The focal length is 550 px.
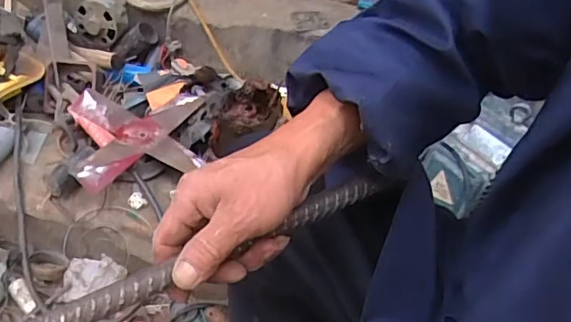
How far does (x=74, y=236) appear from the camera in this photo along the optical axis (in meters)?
1.01

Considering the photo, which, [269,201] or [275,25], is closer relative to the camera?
[269,201]

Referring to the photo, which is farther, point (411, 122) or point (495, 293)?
point (411, 122)

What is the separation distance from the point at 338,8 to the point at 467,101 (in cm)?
96.1

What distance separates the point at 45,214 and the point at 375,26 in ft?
2.63

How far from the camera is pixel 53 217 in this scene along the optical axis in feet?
3.30

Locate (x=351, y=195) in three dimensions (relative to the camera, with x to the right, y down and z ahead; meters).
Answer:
(0.053, 0.028, 0.453)

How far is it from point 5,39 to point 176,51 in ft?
1.31

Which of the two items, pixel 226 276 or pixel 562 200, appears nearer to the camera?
pixel 562 200

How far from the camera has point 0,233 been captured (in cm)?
106.9

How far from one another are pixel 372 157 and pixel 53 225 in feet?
2.64

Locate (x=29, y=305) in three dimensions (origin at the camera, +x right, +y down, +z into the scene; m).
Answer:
(-0.475, 0.267, 0.965)

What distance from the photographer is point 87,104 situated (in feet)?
3.52

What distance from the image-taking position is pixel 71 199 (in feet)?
3.33

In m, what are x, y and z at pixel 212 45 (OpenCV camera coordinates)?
(-0.181, -0.284, 1.335)

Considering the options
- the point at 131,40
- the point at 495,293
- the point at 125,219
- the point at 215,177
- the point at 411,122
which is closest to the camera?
the point at 495,293

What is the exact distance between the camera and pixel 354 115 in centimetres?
41.2

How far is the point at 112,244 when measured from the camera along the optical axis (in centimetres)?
100.7

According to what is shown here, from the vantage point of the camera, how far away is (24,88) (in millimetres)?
1100

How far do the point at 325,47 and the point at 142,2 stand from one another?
3.239 ft

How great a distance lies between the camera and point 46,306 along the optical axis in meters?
0.98

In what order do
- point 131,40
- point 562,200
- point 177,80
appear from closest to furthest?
1. point 562,200
2. point 177,80
3. point 131,40

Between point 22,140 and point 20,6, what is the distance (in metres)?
0.51
